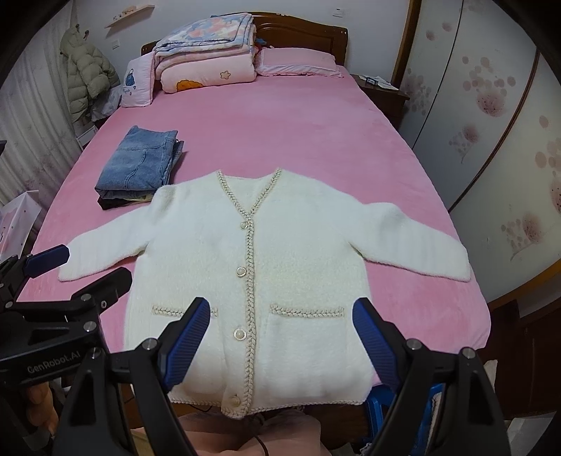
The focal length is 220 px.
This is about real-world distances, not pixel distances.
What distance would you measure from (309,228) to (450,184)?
134.6 cm

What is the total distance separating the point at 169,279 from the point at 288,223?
0.31 metres

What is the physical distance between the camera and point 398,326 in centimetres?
38.7

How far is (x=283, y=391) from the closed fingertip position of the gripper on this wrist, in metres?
0.31

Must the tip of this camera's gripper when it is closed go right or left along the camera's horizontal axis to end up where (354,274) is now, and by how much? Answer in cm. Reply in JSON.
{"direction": "right", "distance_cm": 16.0}

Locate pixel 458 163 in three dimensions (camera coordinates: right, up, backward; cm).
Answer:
(120.1, 52.5, -100.9)

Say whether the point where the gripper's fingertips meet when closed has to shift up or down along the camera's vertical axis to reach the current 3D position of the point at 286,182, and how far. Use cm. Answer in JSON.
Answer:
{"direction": "up", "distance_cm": 20.2}

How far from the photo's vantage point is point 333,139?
2.435ft

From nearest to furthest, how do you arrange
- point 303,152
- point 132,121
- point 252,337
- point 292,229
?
point 252,337 < point 292,229 < point 303,152 < point 132,121

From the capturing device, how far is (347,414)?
82.5cm

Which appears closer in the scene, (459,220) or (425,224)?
(425,224)

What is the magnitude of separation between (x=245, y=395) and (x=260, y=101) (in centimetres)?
115.3

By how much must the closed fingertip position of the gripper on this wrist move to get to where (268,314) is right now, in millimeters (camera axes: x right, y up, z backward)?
(-24, -100, -256)

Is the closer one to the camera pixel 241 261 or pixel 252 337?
pixel 252 337

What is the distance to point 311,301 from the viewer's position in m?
0.41

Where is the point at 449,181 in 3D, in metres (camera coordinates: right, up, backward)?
(1.200, 0.425, -1.135)

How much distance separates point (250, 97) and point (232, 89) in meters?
0.20

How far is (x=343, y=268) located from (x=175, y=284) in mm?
370

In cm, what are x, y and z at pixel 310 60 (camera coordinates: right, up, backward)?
(21.7, 133.5, -115.8)

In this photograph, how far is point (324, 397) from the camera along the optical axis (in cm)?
33.2

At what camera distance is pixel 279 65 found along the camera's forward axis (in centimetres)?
113.9

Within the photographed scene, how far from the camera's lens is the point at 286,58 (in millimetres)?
1154

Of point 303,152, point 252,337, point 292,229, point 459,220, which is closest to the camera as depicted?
point 252,337

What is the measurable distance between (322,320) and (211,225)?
339 millimetres

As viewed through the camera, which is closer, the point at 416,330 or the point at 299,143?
the point at 416,330

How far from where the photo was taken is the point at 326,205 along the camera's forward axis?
55.2 centimetres

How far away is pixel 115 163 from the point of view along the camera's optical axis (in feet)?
1.72
